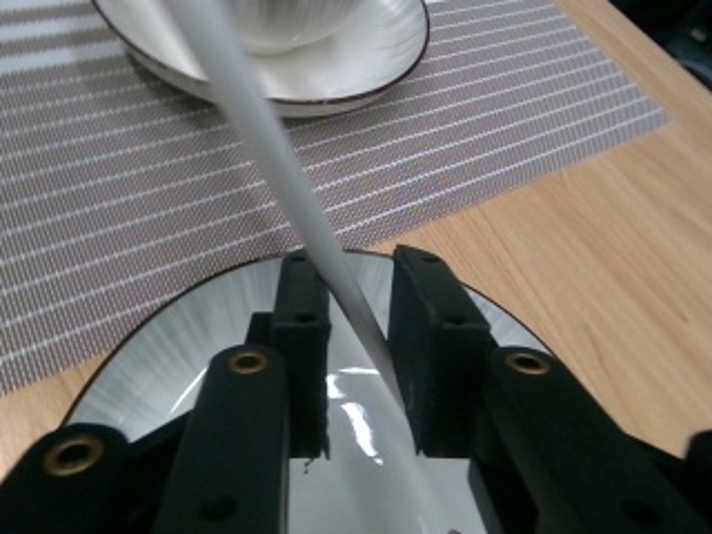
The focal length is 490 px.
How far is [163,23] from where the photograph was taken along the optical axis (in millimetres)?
249

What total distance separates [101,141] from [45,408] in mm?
121

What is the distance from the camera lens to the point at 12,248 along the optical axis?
0.18 metres

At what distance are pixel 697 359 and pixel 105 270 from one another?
278 mm

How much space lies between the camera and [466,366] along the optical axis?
0.256ft

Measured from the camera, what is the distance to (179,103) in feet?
0.78

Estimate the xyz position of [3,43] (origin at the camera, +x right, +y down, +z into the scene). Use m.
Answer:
(-0.175, -0.111, 0.223)

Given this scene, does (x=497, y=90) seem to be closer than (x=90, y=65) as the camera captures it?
No

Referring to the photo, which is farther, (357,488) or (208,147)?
(208,147)

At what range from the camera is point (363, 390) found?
7.11 inches

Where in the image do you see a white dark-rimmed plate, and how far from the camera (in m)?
(174, 357), 0.149 m

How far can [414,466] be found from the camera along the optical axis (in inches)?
6.85

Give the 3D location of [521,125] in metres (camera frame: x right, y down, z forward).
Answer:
(0.099, -0.086, 0.303)

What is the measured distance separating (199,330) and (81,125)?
0.427ft

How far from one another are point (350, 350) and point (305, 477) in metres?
0.05

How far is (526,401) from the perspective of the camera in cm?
6.4

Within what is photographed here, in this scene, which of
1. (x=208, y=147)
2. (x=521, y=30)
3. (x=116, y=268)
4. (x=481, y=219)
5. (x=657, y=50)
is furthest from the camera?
(x=657, y=50)

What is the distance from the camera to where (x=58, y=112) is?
0.700ft
